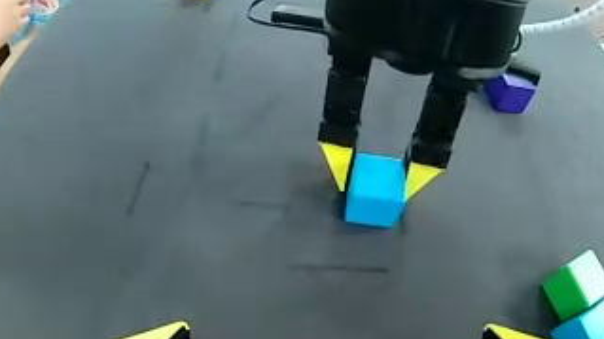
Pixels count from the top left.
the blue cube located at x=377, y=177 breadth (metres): 0.031
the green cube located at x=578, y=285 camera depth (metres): 0.201
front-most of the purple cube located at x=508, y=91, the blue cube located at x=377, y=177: blue cube
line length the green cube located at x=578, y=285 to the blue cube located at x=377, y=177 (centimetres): 13.9
